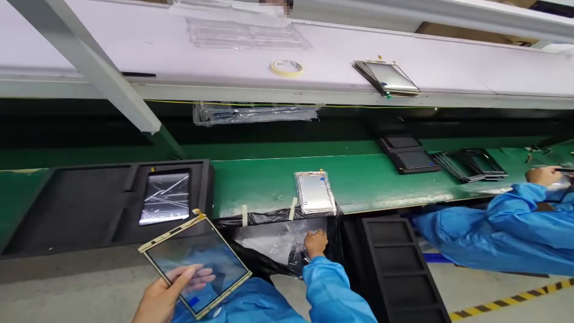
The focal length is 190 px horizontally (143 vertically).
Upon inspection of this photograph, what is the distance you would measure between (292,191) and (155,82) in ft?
2.081

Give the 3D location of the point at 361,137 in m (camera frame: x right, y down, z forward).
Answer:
(0.597, -0.253, 1.459)

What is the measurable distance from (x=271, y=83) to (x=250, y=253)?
816mm

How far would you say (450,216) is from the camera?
42.15 inches

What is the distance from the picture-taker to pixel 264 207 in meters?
0.725

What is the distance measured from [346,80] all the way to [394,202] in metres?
0.687

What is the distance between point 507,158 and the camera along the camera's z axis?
1133 mm

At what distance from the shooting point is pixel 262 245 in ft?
3.061

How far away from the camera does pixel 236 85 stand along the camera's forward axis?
0.428m

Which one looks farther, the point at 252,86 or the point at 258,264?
the point at 258,264

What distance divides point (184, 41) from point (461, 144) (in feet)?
5.006

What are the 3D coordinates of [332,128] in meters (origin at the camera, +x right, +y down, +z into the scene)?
(0.346, -0.332, 1.381)

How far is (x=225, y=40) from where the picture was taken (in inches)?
20.57

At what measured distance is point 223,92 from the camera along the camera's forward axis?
1.395 feet

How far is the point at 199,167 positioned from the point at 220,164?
183mm

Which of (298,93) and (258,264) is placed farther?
(258,264)

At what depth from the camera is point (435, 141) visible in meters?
1.092

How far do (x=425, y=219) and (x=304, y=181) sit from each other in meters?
0.916

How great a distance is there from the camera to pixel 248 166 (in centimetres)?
82.0

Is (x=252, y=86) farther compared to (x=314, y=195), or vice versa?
(x=314, y=195)

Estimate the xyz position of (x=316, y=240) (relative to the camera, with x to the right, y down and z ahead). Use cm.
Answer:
(9.8, 34.6, 64.5)
